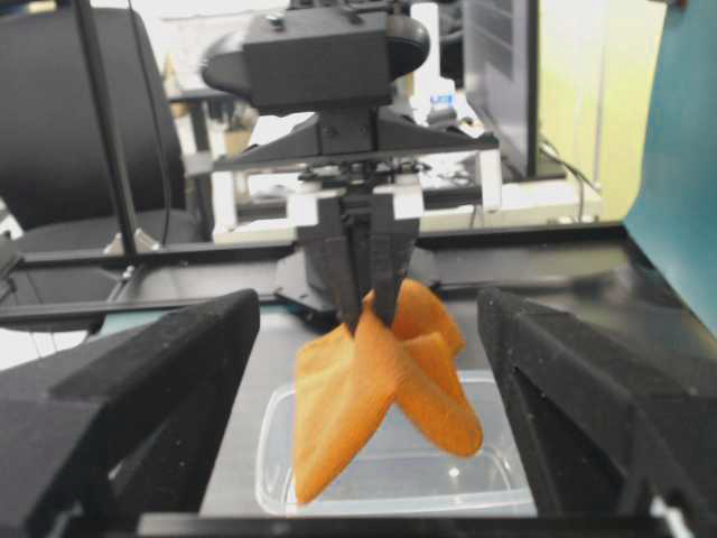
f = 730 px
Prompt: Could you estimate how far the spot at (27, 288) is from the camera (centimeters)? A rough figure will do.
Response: 99 cm

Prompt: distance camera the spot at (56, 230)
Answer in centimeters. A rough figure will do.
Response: 152 cm

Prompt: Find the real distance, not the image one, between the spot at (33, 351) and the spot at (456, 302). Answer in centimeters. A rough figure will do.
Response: 48 cm

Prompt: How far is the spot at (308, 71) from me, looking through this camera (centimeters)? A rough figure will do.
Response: 32 cm

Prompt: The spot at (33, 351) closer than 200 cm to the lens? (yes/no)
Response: Yes

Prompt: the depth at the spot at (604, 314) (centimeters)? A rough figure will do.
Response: 77 cm

